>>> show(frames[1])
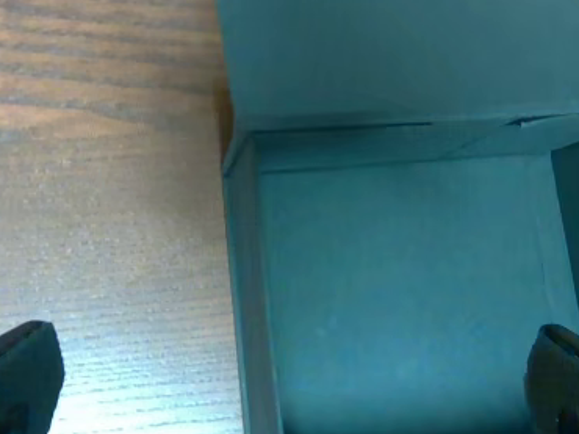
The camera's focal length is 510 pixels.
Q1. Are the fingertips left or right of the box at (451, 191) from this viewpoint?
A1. Left.

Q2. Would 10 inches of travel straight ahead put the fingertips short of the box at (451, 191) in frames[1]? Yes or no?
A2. No.

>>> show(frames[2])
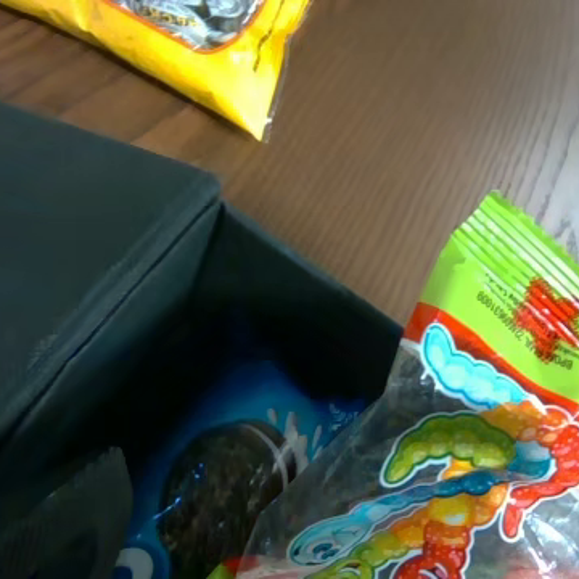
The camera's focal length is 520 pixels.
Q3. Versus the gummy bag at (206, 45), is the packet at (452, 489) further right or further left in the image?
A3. Right.

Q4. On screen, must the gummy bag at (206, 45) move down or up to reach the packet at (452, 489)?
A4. Down.

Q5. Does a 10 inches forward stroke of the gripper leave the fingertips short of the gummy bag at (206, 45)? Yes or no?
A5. No.

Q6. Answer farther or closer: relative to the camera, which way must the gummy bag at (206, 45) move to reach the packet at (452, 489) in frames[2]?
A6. Closer.

